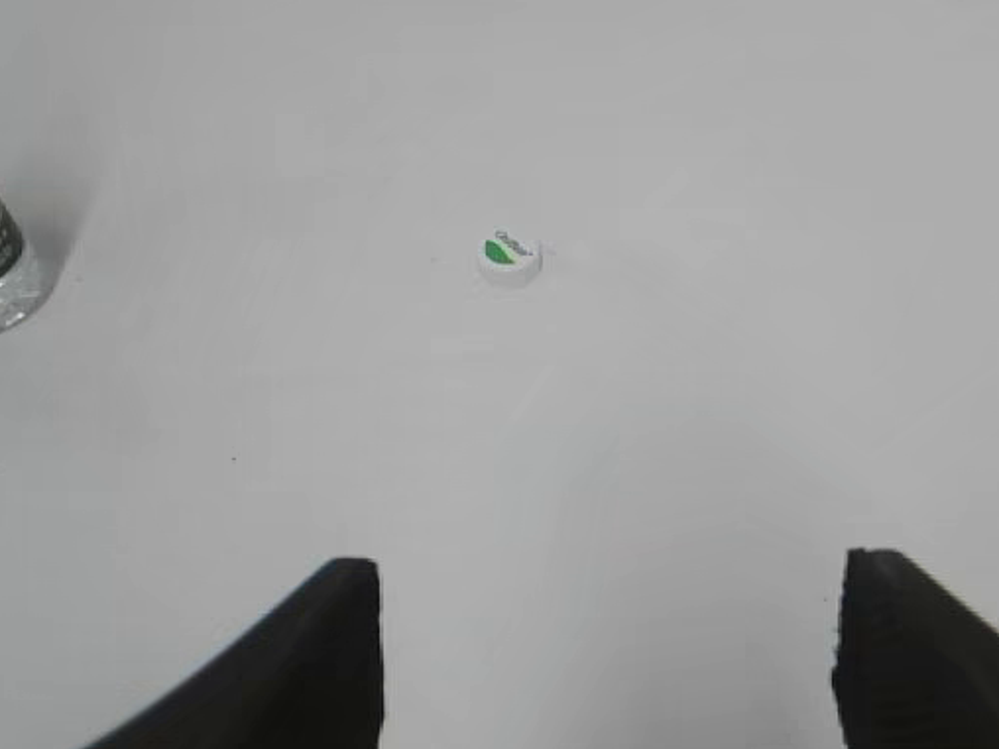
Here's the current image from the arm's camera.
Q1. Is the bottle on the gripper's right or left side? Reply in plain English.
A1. Left, no doubt.

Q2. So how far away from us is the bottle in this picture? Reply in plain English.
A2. Approximately 44.2 centimetres.

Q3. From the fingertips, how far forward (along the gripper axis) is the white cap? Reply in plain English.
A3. Close to 35.9 centimetres.

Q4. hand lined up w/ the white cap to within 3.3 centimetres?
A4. No.

